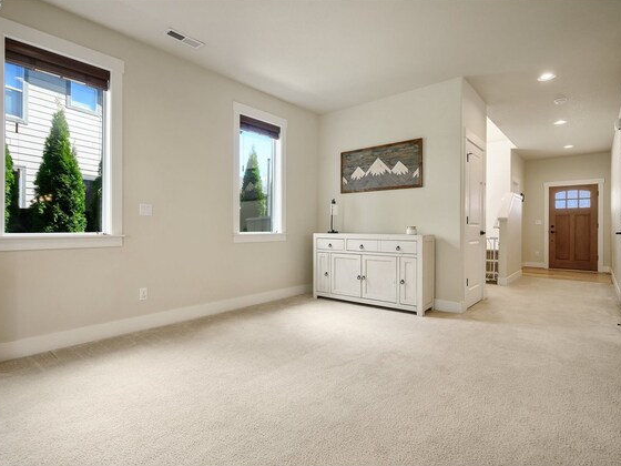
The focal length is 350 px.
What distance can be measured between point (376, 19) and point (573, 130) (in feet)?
16.7

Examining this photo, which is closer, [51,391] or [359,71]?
[51,391]

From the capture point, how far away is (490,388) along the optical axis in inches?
83.6

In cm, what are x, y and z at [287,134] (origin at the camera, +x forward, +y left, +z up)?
(486, 32, 136)

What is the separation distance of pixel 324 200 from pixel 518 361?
11.1ft

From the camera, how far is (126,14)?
2.85 metres

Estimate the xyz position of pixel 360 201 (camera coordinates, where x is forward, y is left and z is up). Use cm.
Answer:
(494, -71, 45)

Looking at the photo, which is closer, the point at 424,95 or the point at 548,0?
the point at 548,0

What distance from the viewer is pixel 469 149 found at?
4318 mm

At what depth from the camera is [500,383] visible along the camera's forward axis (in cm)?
220

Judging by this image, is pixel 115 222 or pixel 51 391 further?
pixel 115 222

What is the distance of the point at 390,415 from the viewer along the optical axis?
1812mm

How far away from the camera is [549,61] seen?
11.9ft

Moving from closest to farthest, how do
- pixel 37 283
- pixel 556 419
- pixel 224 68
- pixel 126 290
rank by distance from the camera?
pixel 556 419
pixel 37 283
pixel 126 290
pixel 224 68

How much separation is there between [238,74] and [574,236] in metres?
8.38

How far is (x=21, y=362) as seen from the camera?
2.49m

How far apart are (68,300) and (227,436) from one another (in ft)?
6.66

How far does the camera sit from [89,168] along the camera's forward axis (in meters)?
3.02

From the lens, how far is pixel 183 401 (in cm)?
194

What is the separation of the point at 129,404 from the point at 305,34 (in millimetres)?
3136

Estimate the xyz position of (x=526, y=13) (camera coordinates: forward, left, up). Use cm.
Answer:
(283, -173, 176)

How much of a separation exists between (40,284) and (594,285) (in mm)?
7708

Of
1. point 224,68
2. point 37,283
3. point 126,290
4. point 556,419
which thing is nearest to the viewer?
point 556,419
